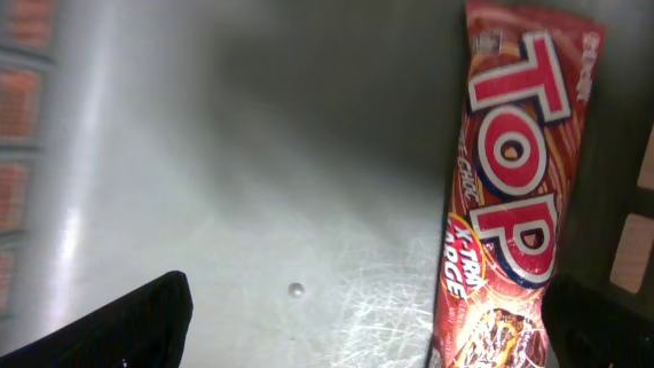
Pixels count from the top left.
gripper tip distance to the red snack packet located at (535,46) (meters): 0.112
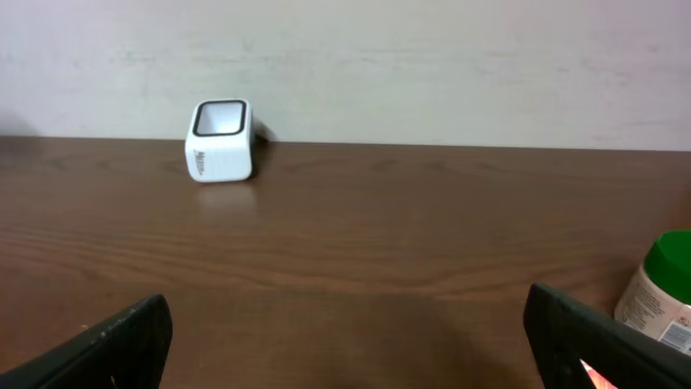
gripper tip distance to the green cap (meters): 0.270
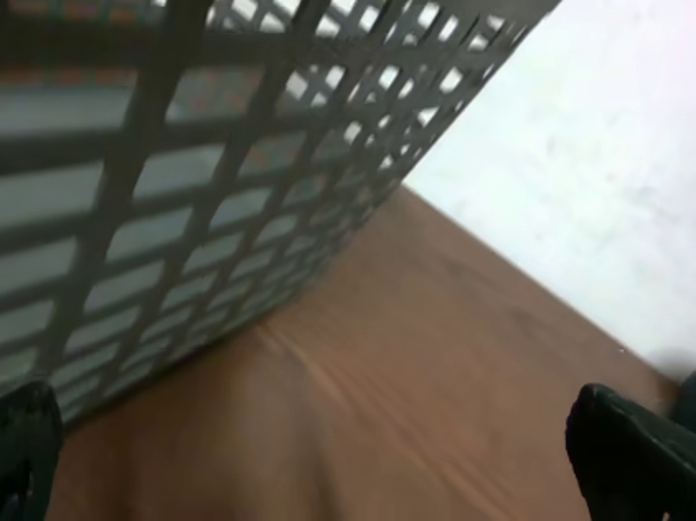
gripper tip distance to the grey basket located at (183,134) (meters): 0.066
